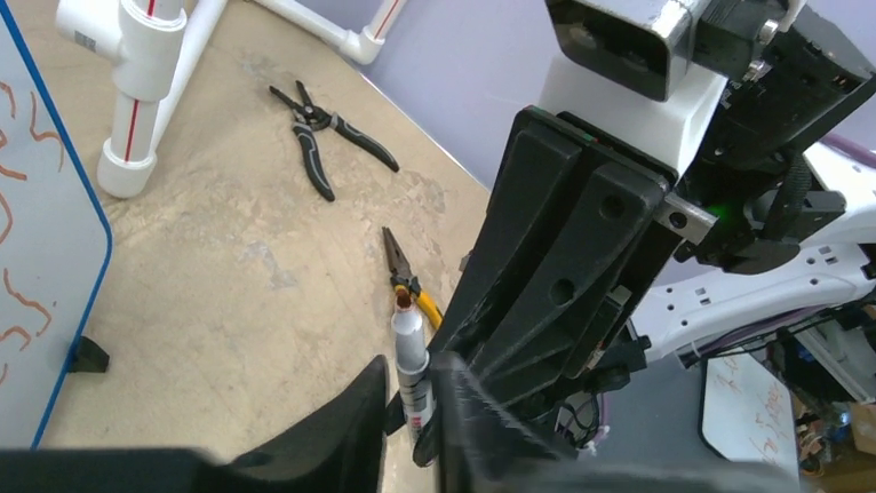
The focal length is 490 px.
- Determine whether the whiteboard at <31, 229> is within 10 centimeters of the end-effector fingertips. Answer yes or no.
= no
